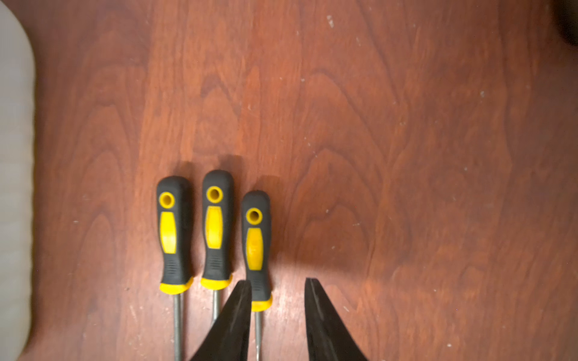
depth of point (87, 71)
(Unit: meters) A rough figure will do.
Maybe 0.12 m.
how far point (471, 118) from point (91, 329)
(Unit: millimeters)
Roughly 258 mm.
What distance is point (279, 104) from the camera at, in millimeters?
115 mm from the camera.
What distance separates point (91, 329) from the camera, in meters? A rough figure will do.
Somewhere near 0.13 m.
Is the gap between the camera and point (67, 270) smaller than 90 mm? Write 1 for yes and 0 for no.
0
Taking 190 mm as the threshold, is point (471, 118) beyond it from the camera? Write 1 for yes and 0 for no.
0
